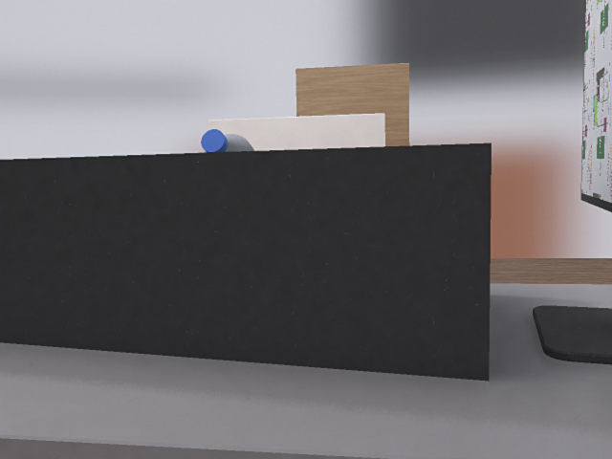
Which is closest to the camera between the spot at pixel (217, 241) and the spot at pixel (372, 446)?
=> spot at pixel (372, 446)
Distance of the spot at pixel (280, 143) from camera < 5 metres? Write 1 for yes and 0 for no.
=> 1
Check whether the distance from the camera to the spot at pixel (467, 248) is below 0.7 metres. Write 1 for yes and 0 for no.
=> 1
